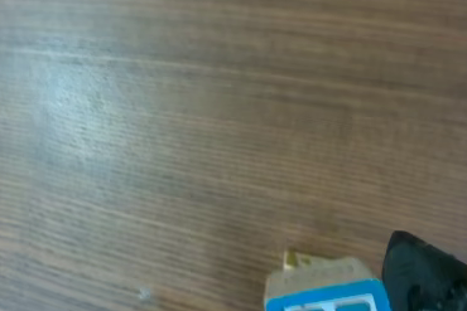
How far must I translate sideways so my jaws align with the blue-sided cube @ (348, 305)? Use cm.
Close to 4 centimetres to the right.
